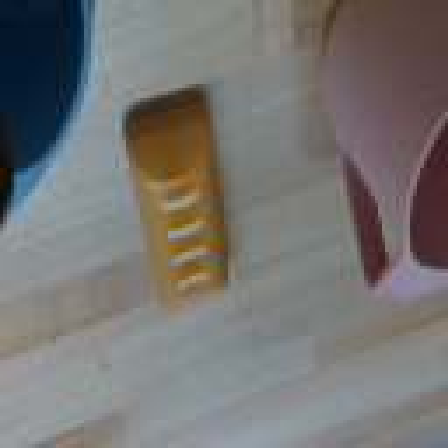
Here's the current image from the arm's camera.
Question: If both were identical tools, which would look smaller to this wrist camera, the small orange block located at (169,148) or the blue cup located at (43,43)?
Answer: the small orange block

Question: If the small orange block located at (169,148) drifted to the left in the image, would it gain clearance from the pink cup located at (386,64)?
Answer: yes

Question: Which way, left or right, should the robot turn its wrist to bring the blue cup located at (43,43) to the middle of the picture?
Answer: left

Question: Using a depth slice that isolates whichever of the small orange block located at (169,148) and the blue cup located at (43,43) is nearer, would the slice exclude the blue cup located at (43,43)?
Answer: no

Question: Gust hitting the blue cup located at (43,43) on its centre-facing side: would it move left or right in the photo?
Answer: left

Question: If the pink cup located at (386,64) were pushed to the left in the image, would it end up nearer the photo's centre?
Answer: yes

